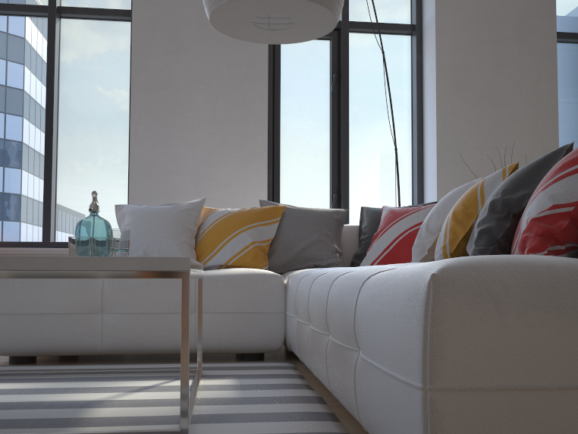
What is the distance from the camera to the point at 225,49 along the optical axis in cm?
507

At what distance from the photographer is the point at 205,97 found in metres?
5.02

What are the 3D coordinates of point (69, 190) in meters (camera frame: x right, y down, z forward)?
(-1.71, -0.20, 5.33)

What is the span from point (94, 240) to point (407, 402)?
152 centimetres

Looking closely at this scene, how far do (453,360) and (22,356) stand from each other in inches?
102

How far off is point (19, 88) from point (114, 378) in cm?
356

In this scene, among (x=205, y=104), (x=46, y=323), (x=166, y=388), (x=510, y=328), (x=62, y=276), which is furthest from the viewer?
(x=205, y=104)

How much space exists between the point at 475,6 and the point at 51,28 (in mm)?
3303

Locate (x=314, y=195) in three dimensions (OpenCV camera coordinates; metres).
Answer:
(0.21, -0.18, 5.51)

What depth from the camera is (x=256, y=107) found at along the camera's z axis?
5054 mm

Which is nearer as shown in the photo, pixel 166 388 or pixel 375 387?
pixel 375 387

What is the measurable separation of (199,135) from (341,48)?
4.70ft

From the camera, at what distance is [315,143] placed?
18.2ft

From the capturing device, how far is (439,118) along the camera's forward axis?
5.18 m

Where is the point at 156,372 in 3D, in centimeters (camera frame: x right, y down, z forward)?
(-52, 61, 265)

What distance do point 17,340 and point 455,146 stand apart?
3.49 metres

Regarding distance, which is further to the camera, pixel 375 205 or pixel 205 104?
pixel 375 205

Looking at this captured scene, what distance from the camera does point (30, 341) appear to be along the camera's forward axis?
299 cm

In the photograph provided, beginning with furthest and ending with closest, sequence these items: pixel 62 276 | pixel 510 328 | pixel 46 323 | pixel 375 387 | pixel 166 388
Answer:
1. pixel 46 323
2. pixel 166 388
3. pixel 62 276
4. pixel 375 387
5. pixel 510 328

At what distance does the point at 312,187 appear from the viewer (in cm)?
551

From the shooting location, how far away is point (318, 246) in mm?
3800

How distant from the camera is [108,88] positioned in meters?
5.42

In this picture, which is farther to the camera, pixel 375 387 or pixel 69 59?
pixel 69 59
